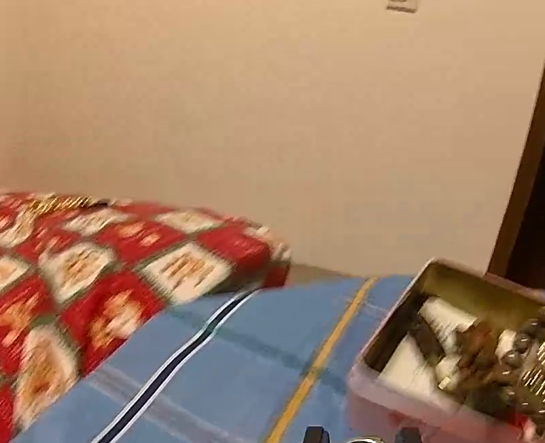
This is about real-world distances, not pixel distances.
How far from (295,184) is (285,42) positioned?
478mm

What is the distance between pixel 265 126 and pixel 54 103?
3.291ft

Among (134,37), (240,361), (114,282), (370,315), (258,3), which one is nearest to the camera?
(240,361)

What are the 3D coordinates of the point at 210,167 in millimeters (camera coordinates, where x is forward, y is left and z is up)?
(1491, 225, 200)

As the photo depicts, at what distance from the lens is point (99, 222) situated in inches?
19.75

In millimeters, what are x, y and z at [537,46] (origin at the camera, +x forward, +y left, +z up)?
(985, -719, 575)

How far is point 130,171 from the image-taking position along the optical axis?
5.298 feet

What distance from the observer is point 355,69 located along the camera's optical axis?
121.4 centimetres

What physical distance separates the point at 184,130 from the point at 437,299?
4.270 ft

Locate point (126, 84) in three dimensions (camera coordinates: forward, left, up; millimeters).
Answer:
(1486, 567, 547)

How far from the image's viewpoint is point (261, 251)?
1.672 ft

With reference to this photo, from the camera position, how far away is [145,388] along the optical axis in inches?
9.08

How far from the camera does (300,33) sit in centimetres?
123.1

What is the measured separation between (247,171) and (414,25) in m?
0.724

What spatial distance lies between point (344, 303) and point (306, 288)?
3.7cm

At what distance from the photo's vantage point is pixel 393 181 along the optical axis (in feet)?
4.228

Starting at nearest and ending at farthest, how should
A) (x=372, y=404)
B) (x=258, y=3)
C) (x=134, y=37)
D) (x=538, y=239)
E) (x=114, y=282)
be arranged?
(x=372, y=404) → (x=114, y=282) → (x=258, y=3) → (x=134, y=37) → (x=538, y=239)

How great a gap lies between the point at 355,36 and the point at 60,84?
3.968 feet

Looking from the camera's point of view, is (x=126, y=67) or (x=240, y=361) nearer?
(x=240, y=361)

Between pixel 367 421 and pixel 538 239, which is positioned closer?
pixel 367 421

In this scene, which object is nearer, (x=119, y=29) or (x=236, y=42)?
(x=236, y=42)

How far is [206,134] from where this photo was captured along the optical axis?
1453 mm

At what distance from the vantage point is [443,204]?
1.256 meters
